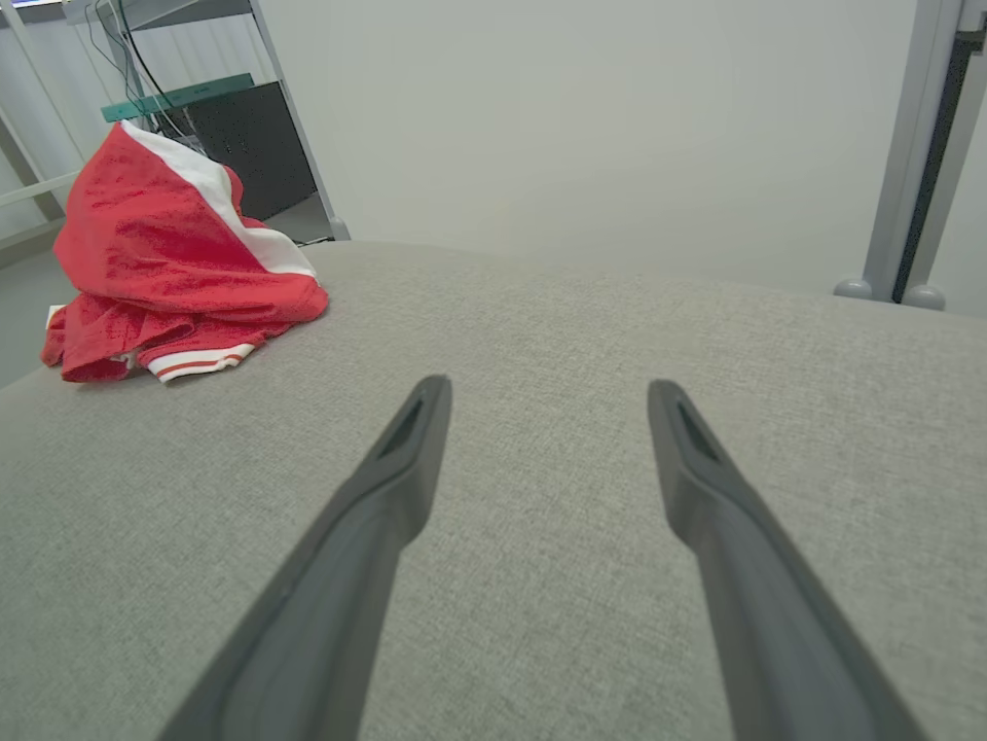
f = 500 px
The real-world width of the garment at <196, 284> is close to 16cm.
The distance between the lens and the garment at <196, 284> is 33cm.
